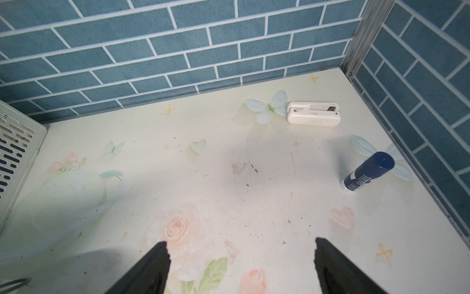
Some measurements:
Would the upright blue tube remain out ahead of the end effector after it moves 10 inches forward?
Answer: no
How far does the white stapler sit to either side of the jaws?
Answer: I need to move sideways to line up with the white stapler, and the move is 6.2 inches to the right.
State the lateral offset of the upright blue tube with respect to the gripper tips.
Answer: To be in line with the upright blue tube, the fingertips should slide 7.2 inches to the right.
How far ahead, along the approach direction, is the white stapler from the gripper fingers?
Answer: Depth-wise, along the approach, the white stapler lies in front of the fingers by 11.2 inches.
